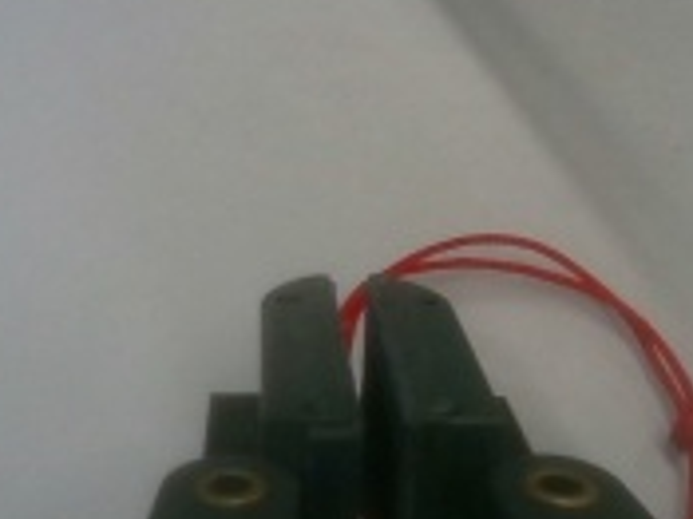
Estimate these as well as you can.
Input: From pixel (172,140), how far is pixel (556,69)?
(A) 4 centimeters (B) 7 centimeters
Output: B
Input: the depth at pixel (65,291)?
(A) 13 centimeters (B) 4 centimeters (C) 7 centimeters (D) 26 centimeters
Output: A
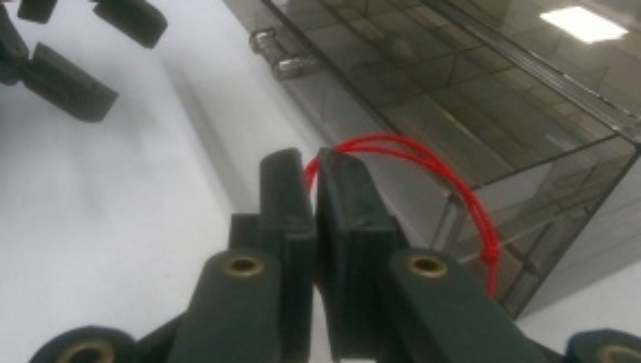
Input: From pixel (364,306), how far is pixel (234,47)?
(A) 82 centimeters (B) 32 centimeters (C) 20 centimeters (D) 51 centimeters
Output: B
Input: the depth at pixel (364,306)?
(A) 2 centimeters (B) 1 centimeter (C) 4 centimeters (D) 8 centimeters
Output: D
